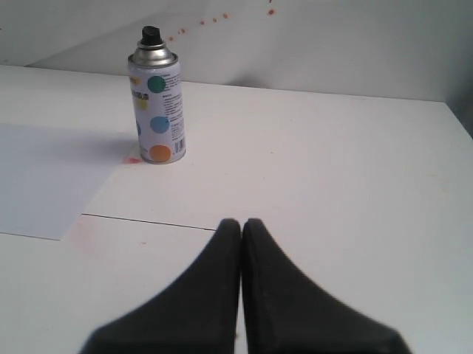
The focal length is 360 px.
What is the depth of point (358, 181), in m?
0.464
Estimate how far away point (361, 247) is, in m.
0.368
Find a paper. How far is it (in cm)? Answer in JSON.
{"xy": [45, 178], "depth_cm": 45.1}
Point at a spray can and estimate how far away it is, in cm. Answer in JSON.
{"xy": [156, 111], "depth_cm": 44.1}
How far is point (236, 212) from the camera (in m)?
0.407
